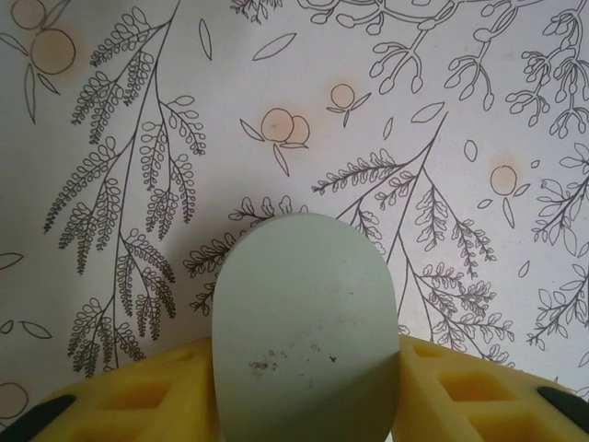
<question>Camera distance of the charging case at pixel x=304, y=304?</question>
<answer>2.9 inches</answer>
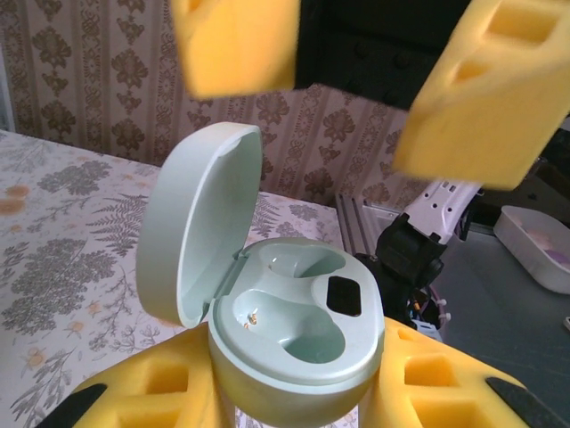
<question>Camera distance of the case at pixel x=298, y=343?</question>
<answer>3.0 inches</answer>
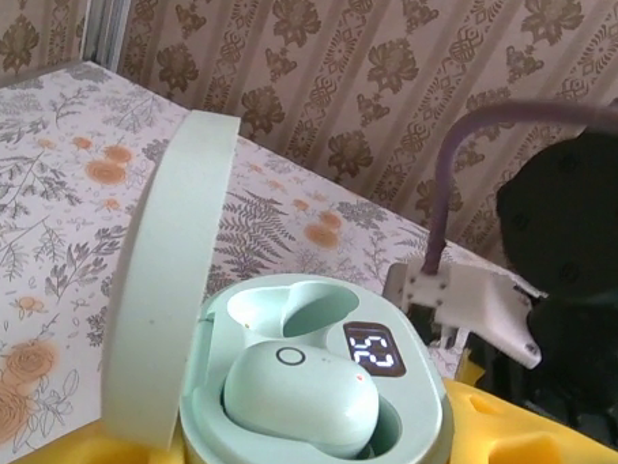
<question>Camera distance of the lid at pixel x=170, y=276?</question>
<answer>2.3 inches</answer>
